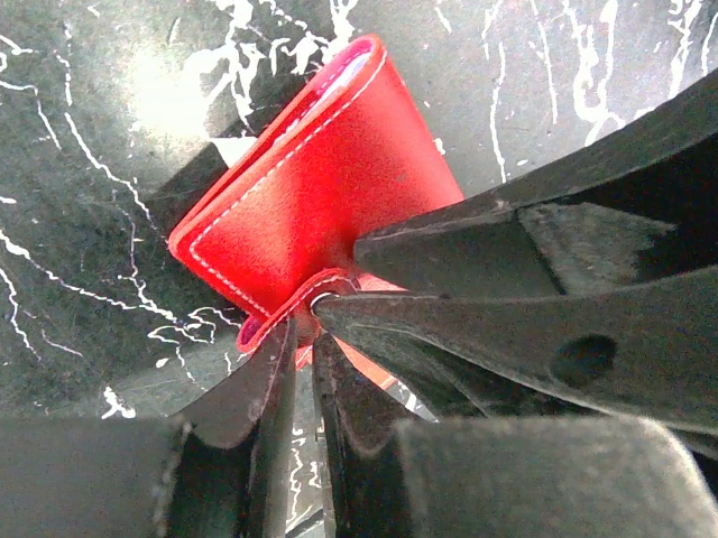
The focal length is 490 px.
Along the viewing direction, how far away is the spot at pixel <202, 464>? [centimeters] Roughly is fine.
4 centimeters
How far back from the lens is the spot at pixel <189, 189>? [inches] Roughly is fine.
5 inches
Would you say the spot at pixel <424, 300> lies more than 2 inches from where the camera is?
Yes
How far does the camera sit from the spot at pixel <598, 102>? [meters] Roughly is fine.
0.20 meters
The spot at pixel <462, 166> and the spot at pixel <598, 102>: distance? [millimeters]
71 millimeters
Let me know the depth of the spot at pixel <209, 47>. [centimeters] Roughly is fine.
11 centimeters
